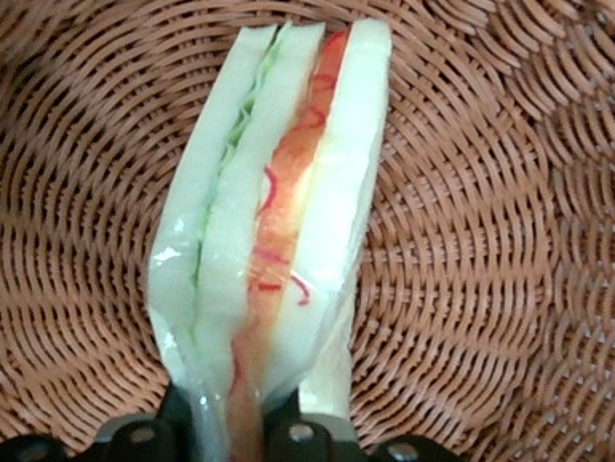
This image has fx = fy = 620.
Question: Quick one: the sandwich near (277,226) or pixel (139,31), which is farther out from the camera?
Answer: Pixel (139,31).

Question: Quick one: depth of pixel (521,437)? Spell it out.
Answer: Twenty-four centimetres.

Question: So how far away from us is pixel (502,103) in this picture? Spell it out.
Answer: Twenty-one centimetres.

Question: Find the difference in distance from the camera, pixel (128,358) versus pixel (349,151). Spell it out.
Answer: Eight centimetres.

